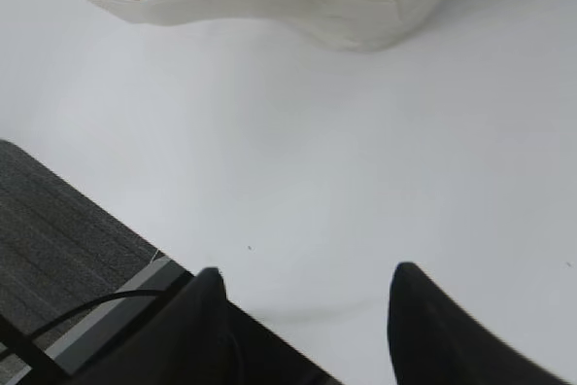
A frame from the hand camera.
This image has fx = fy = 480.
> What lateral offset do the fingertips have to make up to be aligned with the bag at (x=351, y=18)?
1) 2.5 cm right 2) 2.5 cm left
1
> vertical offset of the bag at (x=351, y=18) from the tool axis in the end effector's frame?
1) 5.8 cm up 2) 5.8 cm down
1
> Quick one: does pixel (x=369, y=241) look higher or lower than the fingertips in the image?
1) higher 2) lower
1
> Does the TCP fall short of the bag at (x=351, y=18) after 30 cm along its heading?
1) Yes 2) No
2
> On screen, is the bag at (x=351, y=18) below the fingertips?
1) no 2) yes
1
